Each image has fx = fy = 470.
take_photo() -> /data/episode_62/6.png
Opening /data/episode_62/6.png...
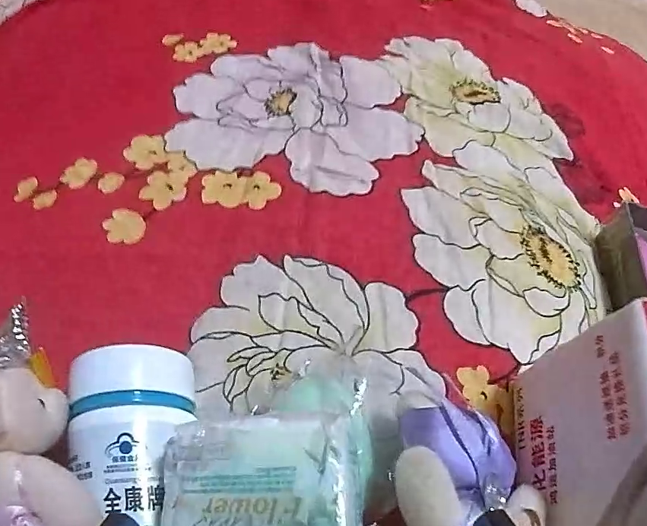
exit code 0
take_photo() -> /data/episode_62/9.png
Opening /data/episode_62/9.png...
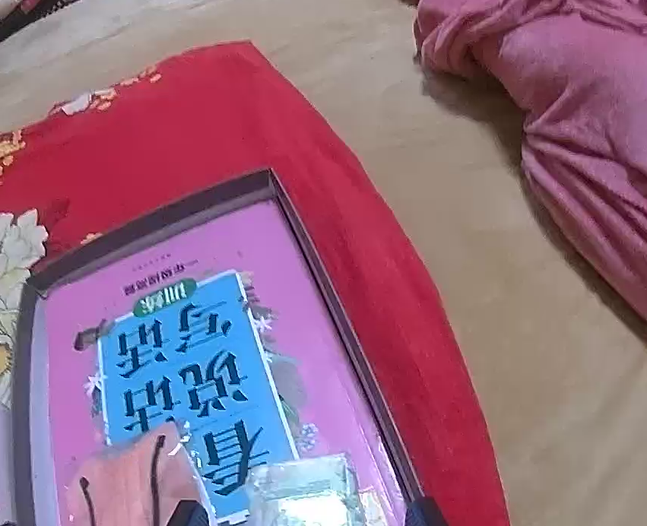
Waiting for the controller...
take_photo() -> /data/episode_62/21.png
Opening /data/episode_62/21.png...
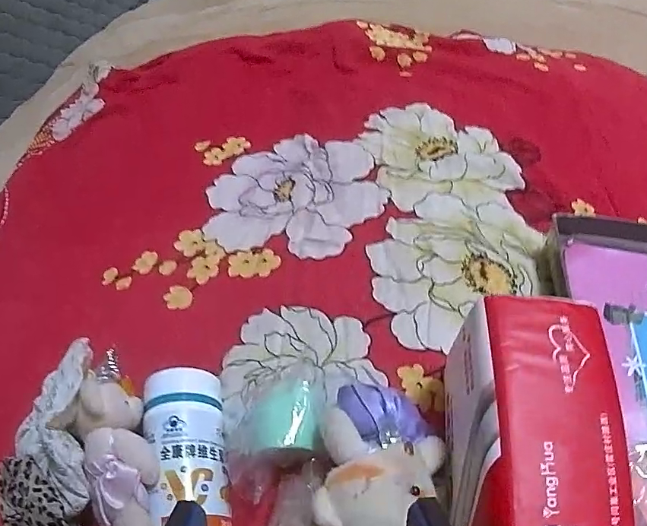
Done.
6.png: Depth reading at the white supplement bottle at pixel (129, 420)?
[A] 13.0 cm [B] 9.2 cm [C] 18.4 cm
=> A
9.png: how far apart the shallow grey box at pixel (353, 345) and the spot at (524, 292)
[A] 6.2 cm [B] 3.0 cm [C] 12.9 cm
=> C
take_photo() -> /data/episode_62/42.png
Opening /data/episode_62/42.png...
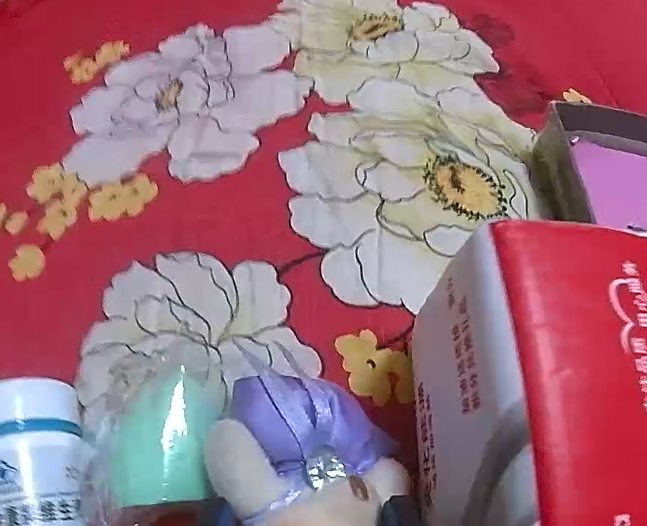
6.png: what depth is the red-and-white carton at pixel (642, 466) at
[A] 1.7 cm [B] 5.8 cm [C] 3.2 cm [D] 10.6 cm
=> D
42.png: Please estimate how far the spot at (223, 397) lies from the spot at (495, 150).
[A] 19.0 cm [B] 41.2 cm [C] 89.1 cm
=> A
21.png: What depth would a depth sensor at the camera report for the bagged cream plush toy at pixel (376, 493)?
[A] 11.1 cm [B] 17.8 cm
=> B
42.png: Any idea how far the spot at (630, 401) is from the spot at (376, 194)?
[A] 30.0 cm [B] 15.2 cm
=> B
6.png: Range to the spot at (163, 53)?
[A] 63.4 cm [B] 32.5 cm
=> B
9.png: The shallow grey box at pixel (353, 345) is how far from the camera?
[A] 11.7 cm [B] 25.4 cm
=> B
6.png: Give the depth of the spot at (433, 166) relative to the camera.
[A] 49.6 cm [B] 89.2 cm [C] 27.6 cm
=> C
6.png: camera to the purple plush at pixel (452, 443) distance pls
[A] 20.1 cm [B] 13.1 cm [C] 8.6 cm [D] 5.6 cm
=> B
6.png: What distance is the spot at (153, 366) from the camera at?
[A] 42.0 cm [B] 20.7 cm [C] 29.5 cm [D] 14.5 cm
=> D
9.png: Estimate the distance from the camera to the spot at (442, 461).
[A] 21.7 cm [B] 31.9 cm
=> A
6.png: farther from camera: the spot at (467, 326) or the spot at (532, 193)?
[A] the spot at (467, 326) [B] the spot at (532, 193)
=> B
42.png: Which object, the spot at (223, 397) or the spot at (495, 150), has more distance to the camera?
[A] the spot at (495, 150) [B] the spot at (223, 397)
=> A
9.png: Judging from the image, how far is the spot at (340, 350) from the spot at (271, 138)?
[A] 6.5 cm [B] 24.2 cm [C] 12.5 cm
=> B
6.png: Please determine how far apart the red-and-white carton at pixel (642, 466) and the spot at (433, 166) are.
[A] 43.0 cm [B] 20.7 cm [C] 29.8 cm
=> B
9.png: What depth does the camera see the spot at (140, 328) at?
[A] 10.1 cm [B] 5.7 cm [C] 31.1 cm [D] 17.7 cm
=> C
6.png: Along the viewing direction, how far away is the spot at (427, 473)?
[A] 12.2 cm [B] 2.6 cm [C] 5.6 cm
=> A
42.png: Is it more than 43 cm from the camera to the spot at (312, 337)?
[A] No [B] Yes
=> A
